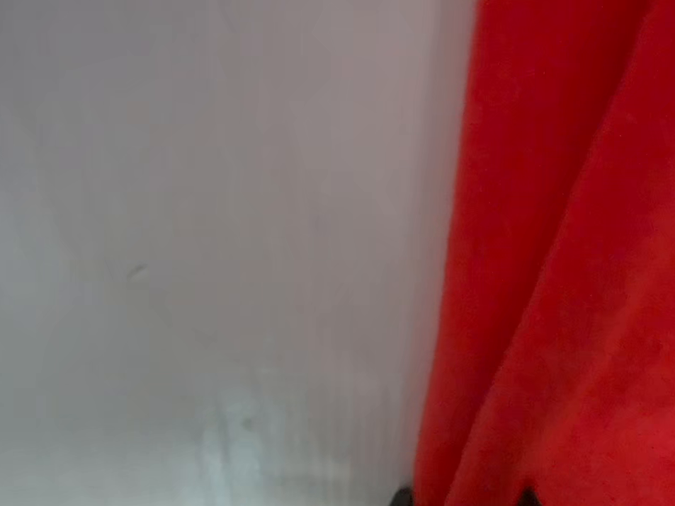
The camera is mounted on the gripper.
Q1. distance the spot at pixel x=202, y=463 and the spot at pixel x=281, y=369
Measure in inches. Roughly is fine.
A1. Approximately 1 inch.

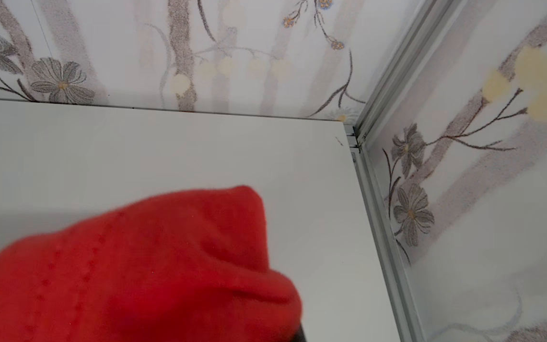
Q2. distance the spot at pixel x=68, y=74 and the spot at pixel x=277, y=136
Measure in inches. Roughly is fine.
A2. Approximately 15 inches.

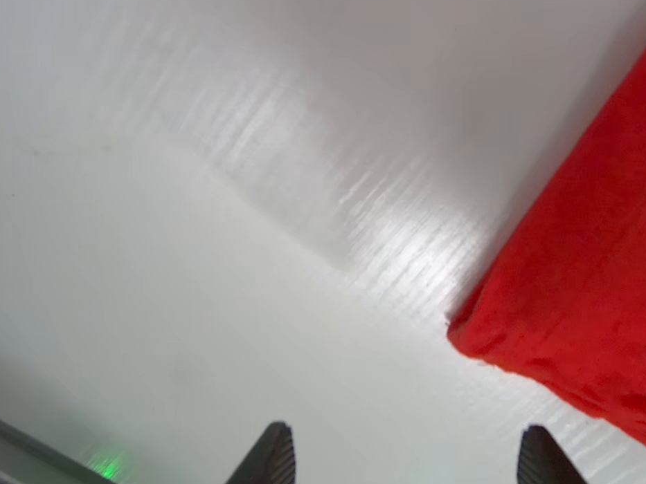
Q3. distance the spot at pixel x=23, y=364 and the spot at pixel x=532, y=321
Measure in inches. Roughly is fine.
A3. Approximately 6 inches.

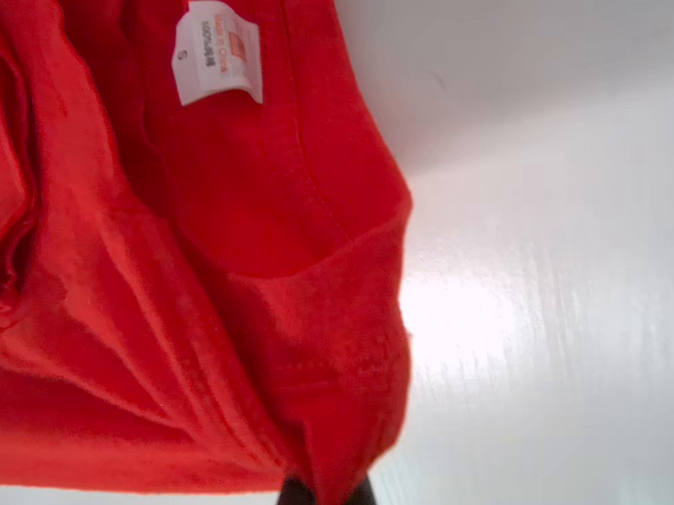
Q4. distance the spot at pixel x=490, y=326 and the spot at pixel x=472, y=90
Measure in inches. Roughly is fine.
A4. Approximately 3 inches.

